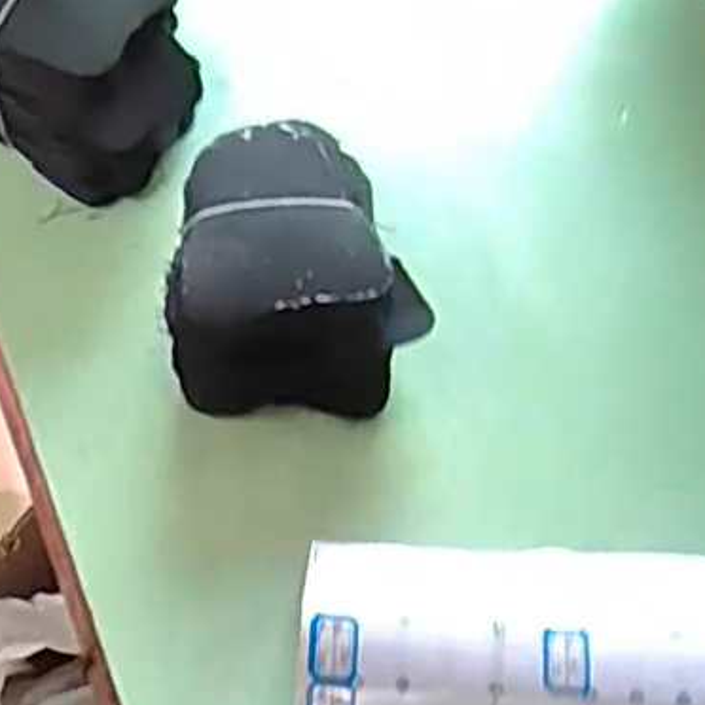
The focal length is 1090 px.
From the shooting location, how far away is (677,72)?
0.787m

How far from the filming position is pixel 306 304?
52.2 centimetres

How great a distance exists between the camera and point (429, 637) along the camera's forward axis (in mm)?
454

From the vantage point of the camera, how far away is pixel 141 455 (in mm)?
547

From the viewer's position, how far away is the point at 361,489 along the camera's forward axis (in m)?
0.553

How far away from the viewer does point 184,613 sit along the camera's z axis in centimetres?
49.7

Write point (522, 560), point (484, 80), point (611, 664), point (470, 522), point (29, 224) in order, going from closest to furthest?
point (611, 664)
point (522, 560)
point (470, 522)
point (29, 224)
point (484, 80)

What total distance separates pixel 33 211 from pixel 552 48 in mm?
714

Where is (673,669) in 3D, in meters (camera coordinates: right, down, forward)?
(0.134, 0.132, 0.448)

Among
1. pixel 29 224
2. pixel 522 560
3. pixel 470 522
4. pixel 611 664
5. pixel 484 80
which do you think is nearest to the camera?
pixel 611 664

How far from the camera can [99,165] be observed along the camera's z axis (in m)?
0.642

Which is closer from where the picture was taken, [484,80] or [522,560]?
[522,560]

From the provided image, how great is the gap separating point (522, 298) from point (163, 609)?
0.282 m

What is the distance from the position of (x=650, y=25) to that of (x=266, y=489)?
1.538 ft

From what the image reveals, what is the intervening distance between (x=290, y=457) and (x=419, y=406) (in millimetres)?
77

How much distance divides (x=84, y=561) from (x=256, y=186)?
0.209 metres

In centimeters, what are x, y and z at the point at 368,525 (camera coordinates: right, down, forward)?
(0.8, 8.7, 54.1)

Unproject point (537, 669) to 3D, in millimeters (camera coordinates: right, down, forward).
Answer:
(77, 133, 449)

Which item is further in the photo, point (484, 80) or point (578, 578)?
point (484, 80)

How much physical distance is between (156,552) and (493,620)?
16.5cm

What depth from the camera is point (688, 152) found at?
0.773 meters

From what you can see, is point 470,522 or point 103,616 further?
point 470,522

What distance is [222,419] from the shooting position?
22.09 inches
